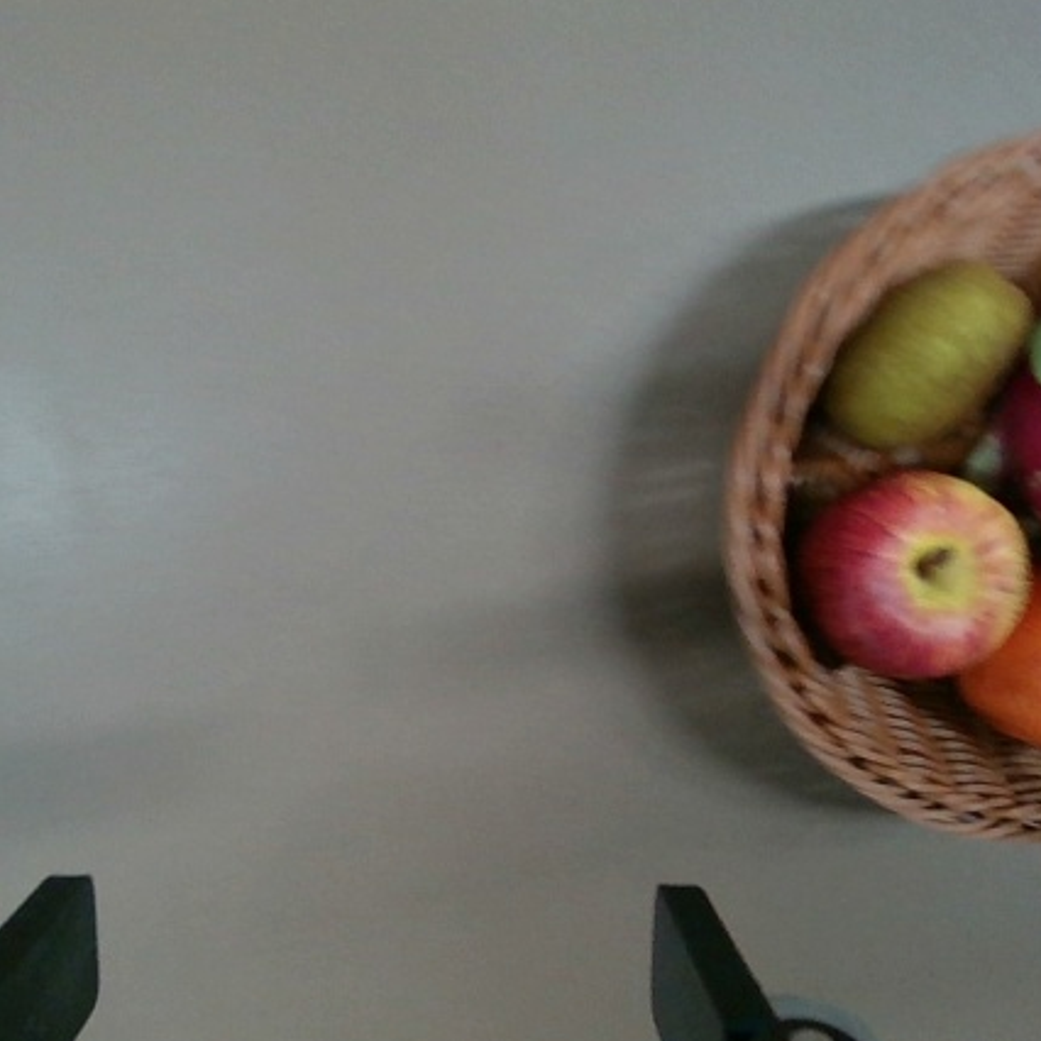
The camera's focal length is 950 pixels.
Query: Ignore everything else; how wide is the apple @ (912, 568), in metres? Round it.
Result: 0.07 metres.
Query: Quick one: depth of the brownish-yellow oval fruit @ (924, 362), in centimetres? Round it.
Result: 30 centimetres.
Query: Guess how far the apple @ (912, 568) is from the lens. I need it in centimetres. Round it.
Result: 31 centimetres.
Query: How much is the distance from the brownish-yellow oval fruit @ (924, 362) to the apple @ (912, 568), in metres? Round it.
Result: 0.07 metres.
